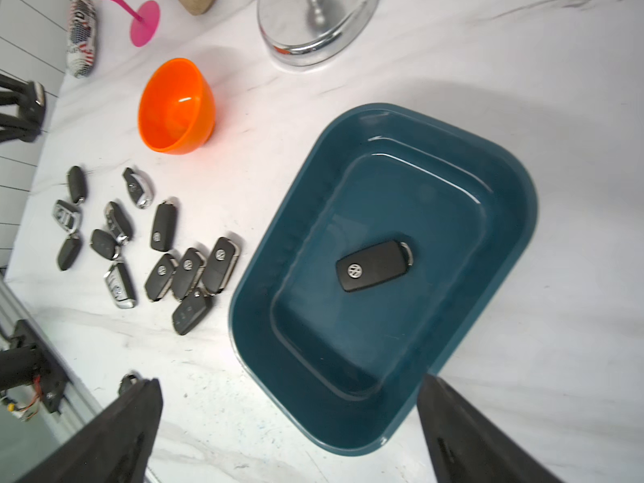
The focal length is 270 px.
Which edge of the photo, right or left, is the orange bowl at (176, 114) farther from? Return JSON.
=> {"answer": "right"}
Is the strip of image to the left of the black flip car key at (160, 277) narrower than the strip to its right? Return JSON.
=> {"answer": "yes"}
